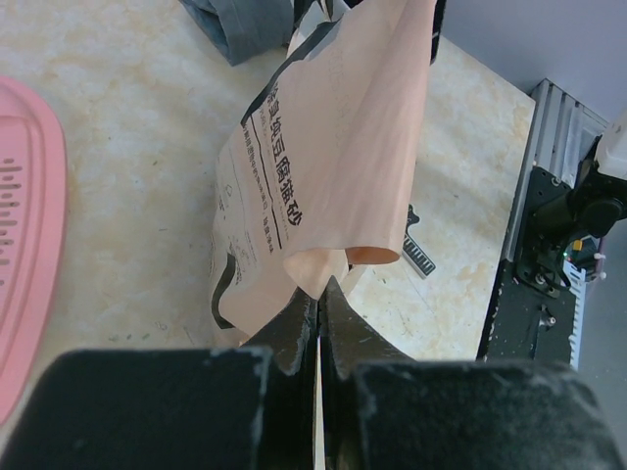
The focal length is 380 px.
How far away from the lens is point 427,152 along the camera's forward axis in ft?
1.699

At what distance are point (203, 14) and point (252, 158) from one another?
1.135ft

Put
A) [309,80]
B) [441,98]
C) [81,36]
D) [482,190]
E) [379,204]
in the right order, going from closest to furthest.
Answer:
[379,204]
[309,80]
[81,36]
[482,190]
[441,98]

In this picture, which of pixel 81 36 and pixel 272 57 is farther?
pixel 272 57

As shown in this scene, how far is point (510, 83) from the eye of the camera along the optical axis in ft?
2.105

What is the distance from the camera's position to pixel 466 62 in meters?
0.622

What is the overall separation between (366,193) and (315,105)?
0.257 feet

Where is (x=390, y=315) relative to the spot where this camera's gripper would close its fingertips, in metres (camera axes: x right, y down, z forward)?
(0.076, 0.067, 0.263)

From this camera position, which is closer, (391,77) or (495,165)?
(391,77)

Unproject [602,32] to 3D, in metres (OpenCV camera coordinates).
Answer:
(0.440, -0.315, 0.589)

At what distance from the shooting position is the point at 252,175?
222 millimetres

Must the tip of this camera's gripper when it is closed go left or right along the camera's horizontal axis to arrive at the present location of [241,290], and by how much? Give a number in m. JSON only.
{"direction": "left", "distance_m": 0.045}

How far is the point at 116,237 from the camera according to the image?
1.143 ft

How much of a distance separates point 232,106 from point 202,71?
0.182 feet

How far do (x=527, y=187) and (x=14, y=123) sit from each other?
0.590 meters

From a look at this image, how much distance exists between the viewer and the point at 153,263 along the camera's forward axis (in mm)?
351

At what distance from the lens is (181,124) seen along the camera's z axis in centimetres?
41.1

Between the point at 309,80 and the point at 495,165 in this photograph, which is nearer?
the point at 309,80

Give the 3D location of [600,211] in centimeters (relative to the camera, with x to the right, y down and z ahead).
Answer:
(31.4, -2.6, 42.2)

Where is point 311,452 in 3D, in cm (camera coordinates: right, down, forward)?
(-0.2, 4.4, 7.7)

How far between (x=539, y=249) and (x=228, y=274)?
43.8 centimetres

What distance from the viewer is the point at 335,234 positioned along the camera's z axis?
0.114 metres

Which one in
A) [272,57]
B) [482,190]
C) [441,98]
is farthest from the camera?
[441,98]

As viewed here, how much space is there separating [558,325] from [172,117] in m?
0.522

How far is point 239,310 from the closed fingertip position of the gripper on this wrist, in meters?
0.089

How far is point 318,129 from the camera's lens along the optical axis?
0.553ft

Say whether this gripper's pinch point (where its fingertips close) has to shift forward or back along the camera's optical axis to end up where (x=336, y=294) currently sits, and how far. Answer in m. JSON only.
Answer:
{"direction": "back", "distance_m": 0.028}
